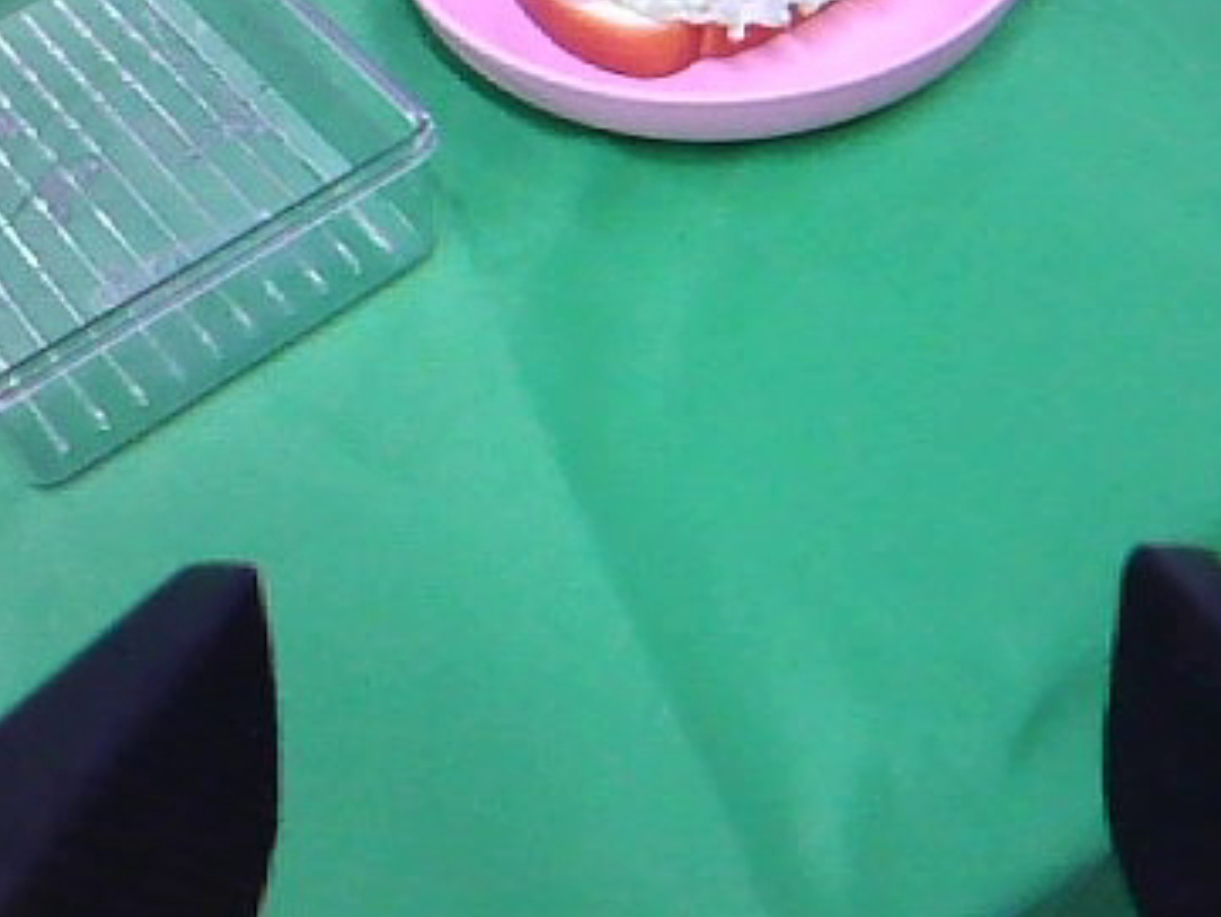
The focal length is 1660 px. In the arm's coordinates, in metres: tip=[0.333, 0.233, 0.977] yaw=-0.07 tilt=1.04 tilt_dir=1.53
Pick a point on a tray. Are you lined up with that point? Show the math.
Tray: pixel (65, 143)
Going straight down, the gripper lands: below the image
Error right in the image ~ -0.188 m
Error up in the image ~ 0.280 m
Image right, in the arm's axes = (cos(yaw), sin(yaw)) = (cos(-0.07), sin(-0.07)) = (0.998, -0.070)
Image up, in the arm's axes = (-sin(yaw), cos(yaw)) = (0.070, 0.998)
Move = error right * image right + error up * image up = -0.188 * (0.998, -0.070) + 0.280 * (0.070, 0.998) = (-0.168, 0.293) m
New position = tip + move = (0.333, 0.233) + (-0.168, 0.293) = (0.165, 0.526) m
Length of the move = sqrt((-0.168)**2 + 0.293**2) = 0.338 m
Lined up (within 0.02 m)? 0.338 >= 0.02, so no
